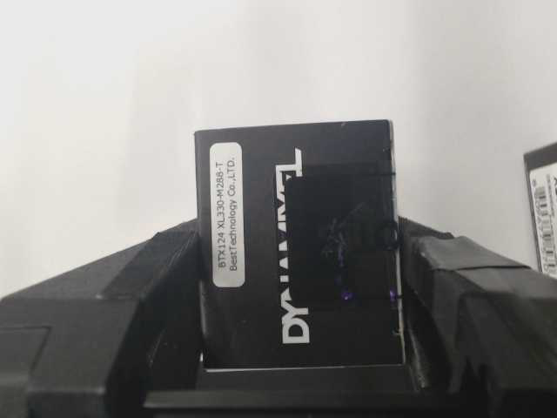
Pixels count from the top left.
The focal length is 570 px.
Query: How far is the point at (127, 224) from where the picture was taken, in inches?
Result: Around 7.2 in.
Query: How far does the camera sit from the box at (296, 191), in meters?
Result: Its depth is about 0.129 m.
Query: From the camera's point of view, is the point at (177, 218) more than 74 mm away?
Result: yes
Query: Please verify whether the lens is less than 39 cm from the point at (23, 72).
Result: yes
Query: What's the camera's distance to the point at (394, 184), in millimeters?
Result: The camera is 128 mm from the point at (394, 184).
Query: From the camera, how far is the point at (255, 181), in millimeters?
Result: Its depth is about 130 mm.
